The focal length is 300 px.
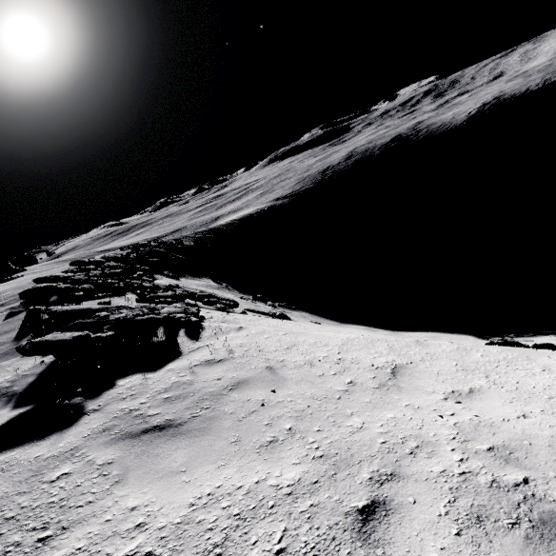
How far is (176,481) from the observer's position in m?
3.08

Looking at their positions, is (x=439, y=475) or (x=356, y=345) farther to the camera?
(x=356, y=345)

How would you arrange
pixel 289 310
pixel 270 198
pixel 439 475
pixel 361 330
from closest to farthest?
pixel 439 475 < pixel 361 330 < pixel 289 310 < pixel 270 198

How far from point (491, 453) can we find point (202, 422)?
322 cm

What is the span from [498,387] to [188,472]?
409 centimetres

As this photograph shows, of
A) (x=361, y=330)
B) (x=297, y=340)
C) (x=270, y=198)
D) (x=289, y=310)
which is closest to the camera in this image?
(x=297, y=340)

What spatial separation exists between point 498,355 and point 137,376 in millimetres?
6462

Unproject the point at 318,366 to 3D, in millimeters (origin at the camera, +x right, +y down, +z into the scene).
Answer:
(716, 1556, 5396)

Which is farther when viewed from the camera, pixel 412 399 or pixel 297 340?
pixel 297 340

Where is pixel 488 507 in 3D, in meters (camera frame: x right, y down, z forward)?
(1.52, 1.65, 2.21)

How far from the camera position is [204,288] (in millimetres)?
23285

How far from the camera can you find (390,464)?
2.86m

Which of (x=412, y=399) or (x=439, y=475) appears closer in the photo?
(x=439, y=475)

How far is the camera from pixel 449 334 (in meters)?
23.3

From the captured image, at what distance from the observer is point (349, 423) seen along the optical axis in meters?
3.75

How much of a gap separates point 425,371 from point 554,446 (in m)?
2.13

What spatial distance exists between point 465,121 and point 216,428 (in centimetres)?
8387

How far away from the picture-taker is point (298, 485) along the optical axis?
2.76 metres

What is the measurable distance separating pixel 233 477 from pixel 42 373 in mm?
5844

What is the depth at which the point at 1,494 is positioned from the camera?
3.14 m

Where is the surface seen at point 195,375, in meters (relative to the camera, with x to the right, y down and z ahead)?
(-1.45, 1.72, 5.42)

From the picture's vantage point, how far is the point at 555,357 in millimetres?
4951

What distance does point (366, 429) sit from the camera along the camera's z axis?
3.54m
